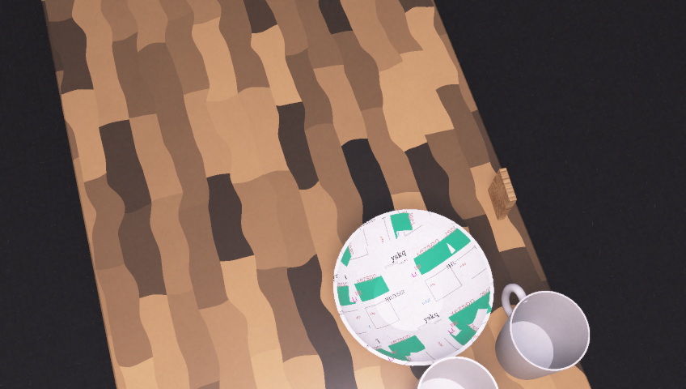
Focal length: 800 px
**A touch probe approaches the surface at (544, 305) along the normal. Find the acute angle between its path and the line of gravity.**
86 degrees.

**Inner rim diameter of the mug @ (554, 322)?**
8.7 cm.

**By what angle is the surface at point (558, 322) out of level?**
85 degrees.

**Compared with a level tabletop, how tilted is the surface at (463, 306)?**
44 degrees.

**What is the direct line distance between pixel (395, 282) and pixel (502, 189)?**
18.1 cm.

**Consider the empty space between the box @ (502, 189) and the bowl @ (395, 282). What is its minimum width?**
6.6 cm.

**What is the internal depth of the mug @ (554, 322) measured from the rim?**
10.9 cm.

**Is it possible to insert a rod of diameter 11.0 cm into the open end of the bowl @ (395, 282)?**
Yes.

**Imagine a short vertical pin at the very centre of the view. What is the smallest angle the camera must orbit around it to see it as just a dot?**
22 degrees.

